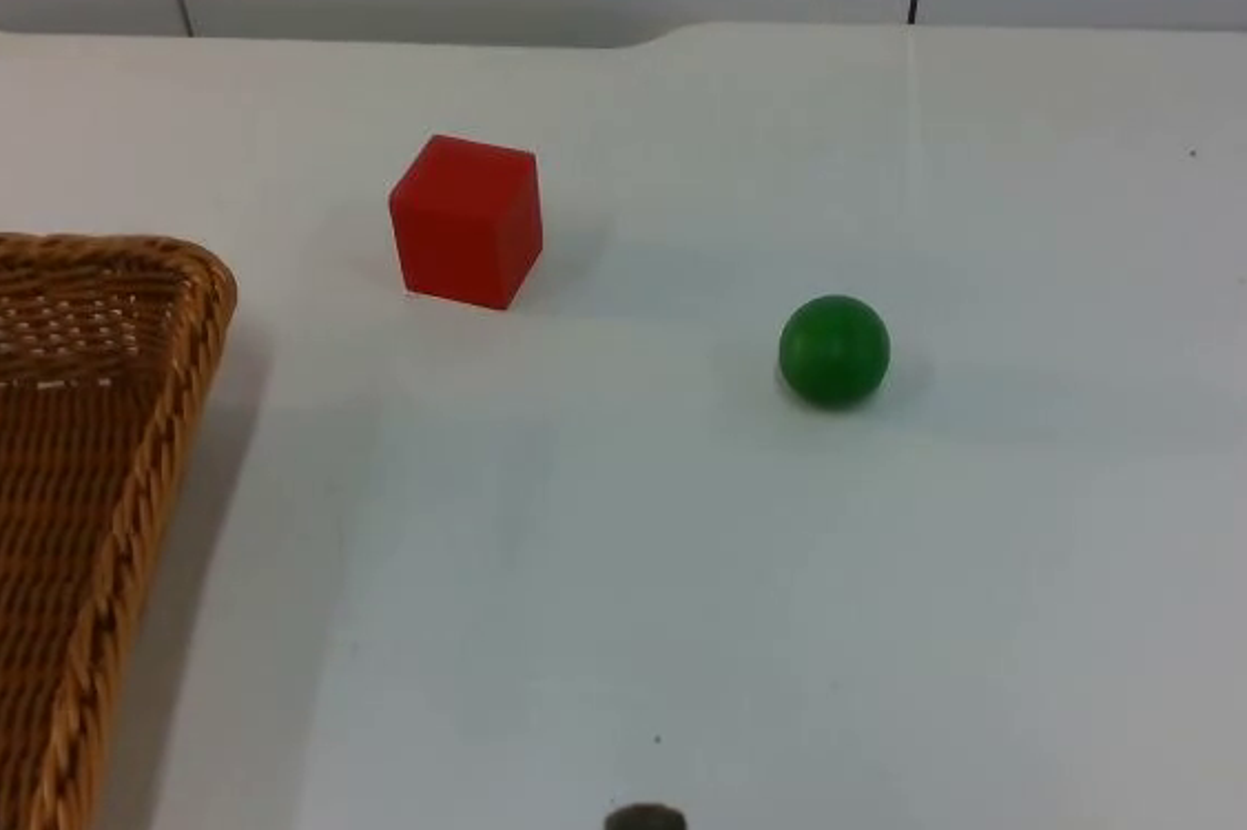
Range to the red cube (centimeters)? -> Maybe 54.7 cm.
width of the green ball (centimeters)? -> It's about 4.1 cm across.
Please estimate how far the green ball at (836,348) lies from the basket at (71,348). I need it in centimeters. -> My estimate is 29.8 cm.
What width must the gripper clear to close on the red cube (centimeters)? -> 6.7 cm
